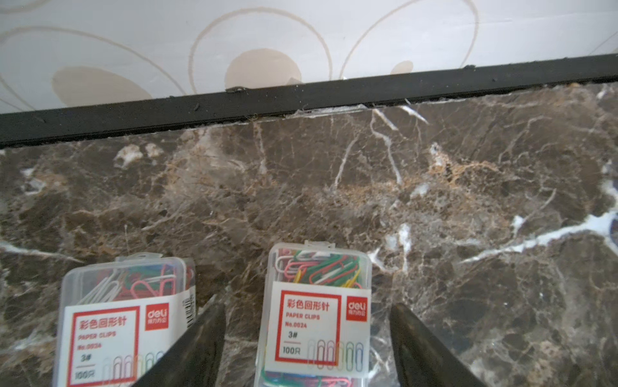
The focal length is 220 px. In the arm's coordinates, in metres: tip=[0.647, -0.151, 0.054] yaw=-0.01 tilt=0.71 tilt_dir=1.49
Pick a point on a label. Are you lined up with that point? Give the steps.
Label: at (320, 317)
Spot straight below the gripper: (306, 313)
Error right in the image: about 0.007 m
Error up in the image: about -0.002 m
Image right, in the arm's axes = (cos(yaw), sin(yaw)) = (cos(-0.01), sin(-0.01)) = (1.000, -0.010)
Image up, in the arm's axes = (-sin(yaw), cos(yaw)) = (0.010, 1.000)
Move = error right * image right + error up * image up = 0.007 * (1.000, -0.010) + (-0.002) * (0.010, 1.000) = (0.007, -0.002) m
Target = tip + move = (0.647, -0.151) + (0.007, -0.002) = (0.654, -0.153) m
Length of the move = sqrt(0.007^2 + (-0.002)^2) = 0.007 m
Lined up (within 0.02 m)? 0.007 < 0.02, so yes
